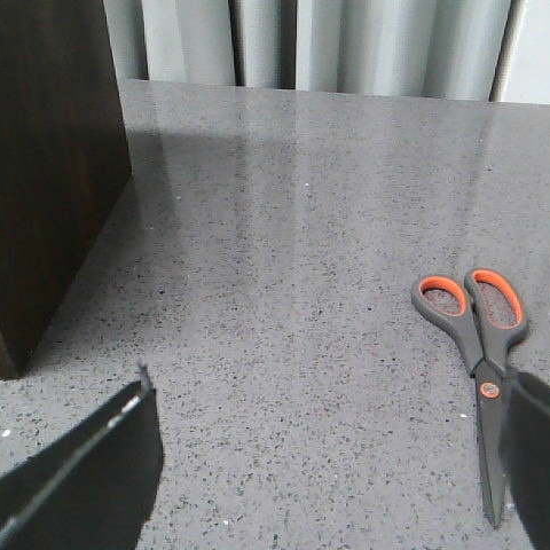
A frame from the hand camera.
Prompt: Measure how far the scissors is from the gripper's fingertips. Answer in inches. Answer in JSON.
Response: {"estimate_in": 10.5}

